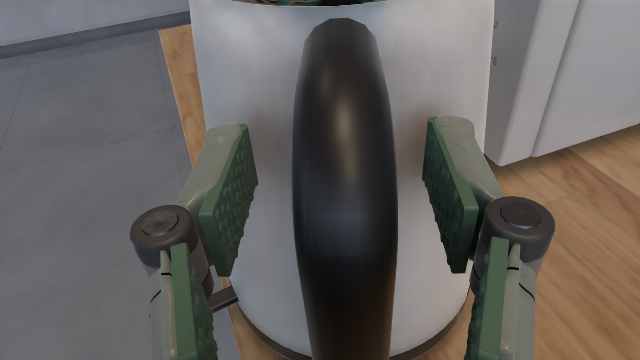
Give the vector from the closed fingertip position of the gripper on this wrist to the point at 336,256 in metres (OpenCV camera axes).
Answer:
(-0.002, 0.018, -0.047)

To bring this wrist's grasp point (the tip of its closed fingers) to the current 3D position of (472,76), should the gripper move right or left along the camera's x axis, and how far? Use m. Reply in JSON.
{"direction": "right", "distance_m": 0.050}

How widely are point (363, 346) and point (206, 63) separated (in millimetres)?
115

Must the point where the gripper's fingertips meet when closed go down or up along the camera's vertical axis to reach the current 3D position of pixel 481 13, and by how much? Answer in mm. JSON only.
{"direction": "up", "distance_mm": 55}

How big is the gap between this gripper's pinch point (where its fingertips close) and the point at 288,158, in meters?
0.03

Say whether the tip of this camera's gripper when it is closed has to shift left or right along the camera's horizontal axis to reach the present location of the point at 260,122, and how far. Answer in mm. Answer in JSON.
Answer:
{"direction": "left", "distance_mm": 27}

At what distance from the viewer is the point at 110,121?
2.22 meters

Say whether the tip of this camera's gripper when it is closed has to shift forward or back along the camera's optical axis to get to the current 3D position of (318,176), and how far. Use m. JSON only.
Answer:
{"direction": "back", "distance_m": 0.048}

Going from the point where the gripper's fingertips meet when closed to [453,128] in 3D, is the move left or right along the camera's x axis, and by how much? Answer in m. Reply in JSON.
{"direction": "right", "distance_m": 0.034}

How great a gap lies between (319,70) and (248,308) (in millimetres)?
174

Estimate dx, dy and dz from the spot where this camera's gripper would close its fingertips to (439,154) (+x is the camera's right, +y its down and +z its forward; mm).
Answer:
(28, -5, -15)

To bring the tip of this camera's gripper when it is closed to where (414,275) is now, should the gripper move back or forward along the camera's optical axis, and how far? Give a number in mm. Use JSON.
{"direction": "forward", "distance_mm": 59}

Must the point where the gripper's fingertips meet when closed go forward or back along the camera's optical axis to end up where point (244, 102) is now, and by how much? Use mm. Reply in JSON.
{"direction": "forward", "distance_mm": 18}

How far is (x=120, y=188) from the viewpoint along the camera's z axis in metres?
1.80

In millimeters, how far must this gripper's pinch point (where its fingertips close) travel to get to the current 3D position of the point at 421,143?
39

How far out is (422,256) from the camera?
191 millimetres

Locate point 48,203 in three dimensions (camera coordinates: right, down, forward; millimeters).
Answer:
(-1106, 96, 1763)

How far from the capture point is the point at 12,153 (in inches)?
80.96

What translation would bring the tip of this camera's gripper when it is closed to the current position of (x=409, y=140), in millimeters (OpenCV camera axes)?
(26, -12, 18)

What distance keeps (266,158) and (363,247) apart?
8.3 centimetres
